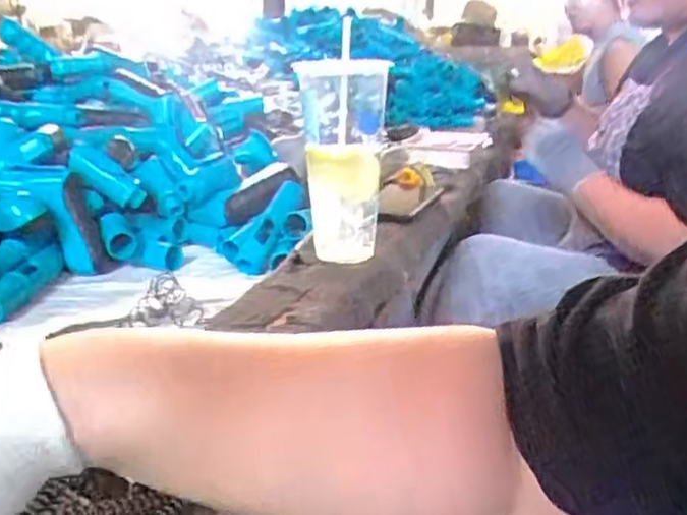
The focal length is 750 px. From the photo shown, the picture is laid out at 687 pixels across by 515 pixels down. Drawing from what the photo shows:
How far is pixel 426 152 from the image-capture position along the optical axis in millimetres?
1629

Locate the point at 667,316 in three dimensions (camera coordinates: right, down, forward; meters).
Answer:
(0.117, 0.021, 0.273)

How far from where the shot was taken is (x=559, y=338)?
0.305m

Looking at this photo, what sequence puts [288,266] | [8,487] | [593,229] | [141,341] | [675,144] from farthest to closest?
[593,229]
[675,144]
[288,266]
[141,341]
[8,487]

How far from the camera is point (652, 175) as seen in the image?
1.263 metres

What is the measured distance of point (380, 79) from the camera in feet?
2.313

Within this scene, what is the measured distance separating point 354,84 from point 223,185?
11.91 inches

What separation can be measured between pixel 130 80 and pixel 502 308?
74.9 cm

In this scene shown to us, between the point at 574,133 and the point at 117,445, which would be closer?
the point at 117,445

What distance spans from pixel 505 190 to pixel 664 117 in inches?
21.74

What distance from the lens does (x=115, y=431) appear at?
9.90 inches

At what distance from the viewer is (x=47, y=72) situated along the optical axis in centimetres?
138.9

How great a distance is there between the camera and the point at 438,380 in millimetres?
309

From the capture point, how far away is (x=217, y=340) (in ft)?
0.962

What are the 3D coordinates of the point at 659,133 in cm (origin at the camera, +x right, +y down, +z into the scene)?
(53.1, -20.8, 126.8)

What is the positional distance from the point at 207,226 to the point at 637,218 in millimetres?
785

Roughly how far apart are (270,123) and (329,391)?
1.381 meters

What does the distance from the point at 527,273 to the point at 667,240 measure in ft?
0.799

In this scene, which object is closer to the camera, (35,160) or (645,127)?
(35,160)

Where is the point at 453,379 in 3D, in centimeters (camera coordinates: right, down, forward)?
(4.6, 5.1, 31.2)

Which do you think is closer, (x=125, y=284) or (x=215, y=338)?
(x=215, y=338)

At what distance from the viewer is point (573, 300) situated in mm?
315

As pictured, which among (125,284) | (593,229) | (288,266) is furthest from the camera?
(593,229)
